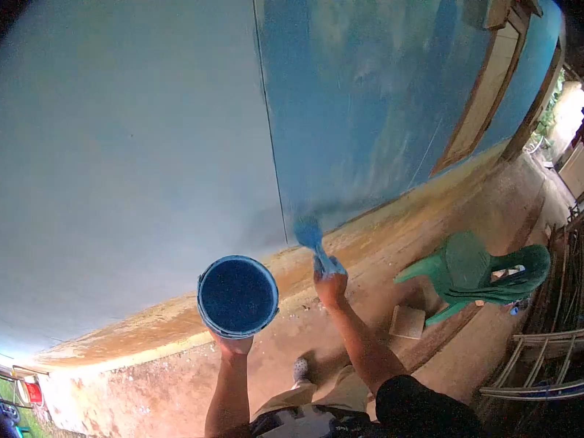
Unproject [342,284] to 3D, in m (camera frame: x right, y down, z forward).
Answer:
(0.123, 0.159, 0.516)

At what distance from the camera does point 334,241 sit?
0.893 metres

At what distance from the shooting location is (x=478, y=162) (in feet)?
3.626

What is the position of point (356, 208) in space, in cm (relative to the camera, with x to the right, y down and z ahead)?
(21.7, -3.7, 73.5)

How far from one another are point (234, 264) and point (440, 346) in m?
1.673

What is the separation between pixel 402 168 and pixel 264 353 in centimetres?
126.2

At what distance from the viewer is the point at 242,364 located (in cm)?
43.2

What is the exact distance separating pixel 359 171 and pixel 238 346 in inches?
21.24

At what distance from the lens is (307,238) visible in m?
0.575

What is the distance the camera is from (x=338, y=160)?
502mm

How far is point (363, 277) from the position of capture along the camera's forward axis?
57.87 inches

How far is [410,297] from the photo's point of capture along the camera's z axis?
1350 millimetres

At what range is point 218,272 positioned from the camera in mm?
395

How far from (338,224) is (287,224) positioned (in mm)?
235

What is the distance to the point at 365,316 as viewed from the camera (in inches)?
53.41

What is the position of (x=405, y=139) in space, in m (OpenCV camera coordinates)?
(0.314, -0.223, 0.535)

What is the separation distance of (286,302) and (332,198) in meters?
0.947
